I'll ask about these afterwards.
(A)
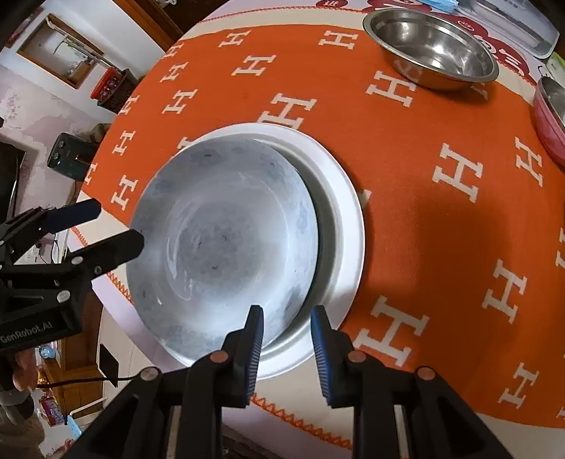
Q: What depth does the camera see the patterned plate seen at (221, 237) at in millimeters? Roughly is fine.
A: 189 mm.
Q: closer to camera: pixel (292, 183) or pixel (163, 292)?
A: Pixel (292, 183).
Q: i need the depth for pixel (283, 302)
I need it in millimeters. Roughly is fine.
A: 153 mm.
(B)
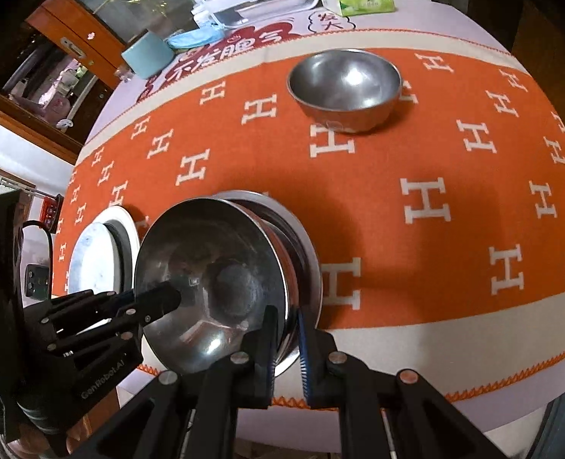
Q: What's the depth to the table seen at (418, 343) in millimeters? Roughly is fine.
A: 152 mm.
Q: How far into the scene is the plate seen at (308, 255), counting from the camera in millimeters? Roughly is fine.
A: 151 mm.
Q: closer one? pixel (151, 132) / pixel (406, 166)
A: Pixel (406, 166).
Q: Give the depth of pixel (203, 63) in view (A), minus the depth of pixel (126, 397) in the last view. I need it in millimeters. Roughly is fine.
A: 71 mm.
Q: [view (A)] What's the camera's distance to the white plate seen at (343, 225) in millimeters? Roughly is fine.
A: 159 mm.
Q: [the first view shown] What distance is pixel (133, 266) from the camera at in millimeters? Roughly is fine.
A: 189 mm.
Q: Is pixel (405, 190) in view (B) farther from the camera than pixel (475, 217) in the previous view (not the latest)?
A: Yep.
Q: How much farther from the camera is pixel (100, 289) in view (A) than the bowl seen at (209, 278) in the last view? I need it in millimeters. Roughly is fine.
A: 78 mm.
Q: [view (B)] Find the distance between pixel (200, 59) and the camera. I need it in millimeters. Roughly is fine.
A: 398 mm.
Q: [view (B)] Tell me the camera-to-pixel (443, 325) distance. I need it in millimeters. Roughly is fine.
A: 149 mm.
